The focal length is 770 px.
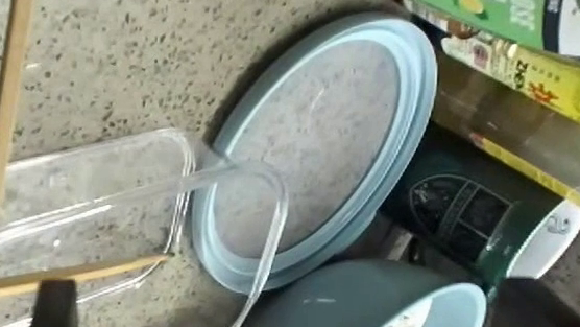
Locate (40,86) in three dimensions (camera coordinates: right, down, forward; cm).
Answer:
(-10.4, -3.3, 31.2)

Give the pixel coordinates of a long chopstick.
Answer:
[8,94]

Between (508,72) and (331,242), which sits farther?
(331,242)

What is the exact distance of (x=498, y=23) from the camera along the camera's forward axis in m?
0.377

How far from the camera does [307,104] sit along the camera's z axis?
0.453 metres

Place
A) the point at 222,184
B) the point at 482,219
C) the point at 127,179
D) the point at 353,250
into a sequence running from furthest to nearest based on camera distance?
the point at 353,250, the point at 482,219, the point at 222,184, the point at 127,179

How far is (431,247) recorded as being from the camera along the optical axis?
0.565 metres

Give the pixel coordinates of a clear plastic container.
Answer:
[184, 141]

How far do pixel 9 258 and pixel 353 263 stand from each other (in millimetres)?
270

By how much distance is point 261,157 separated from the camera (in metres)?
0.448

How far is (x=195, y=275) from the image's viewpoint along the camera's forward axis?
463mm

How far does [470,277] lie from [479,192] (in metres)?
0.064

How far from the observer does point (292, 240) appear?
0.519 meters

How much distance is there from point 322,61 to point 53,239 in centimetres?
17.8

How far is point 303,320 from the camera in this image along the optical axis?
495 millimetres

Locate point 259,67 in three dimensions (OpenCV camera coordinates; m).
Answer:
(-0.017, -0.050, 0.410)

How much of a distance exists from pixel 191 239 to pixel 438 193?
0.620 feet

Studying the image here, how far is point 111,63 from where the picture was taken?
0.334 meters

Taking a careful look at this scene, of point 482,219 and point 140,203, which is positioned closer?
point 140,203
